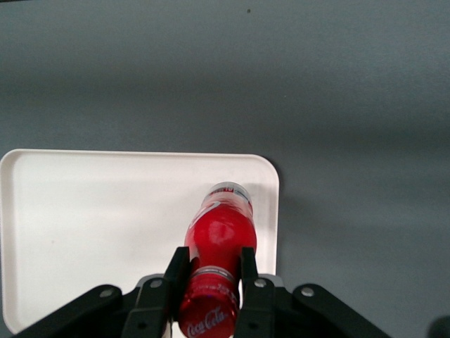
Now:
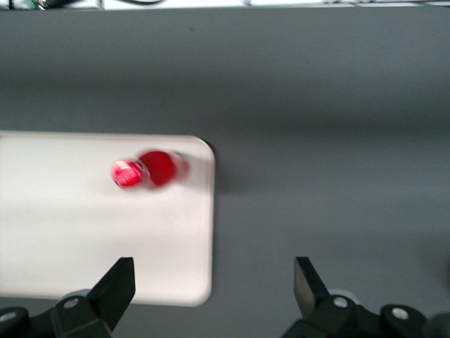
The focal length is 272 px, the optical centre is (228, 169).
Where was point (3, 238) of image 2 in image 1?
[28, 274]
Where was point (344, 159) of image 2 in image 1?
out of view
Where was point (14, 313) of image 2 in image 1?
on the gripper
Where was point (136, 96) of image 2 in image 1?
[182, 101]
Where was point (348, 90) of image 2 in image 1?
out of view
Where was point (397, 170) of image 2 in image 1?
out of view
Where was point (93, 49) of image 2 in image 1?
[126, 42]
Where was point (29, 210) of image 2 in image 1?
[55, 243]
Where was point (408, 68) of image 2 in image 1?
out of view
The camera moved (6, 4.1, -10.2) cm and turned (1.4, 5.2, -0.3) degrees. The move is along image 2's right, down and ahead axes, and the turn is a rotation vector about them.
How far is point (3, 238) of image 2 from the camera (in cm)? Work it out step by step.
Same point in image 1: (28, 274)
Lens distortion: small
Without the rotation = (28, 274) rotated by (-1.4, -5.2, 0.3) degrees = (-16, 289)
Parallax in y = 289 - 238 = 51 px
Pixels from centre = 289 - 169 = 120 px
Depth = (focal length * move down - pixels from centre * move ahead) / parallax = (272 * 4.1 - 120 * (-10.2)) / 51 = (1115.2 - (-1224)) / 51 = 2339.2 / 51 = 45.9 cm
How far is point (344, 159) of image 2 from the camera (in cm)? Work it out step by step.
Same point in image 1: out of view, so can't triangulate
Depth ≈ 43.8 cm
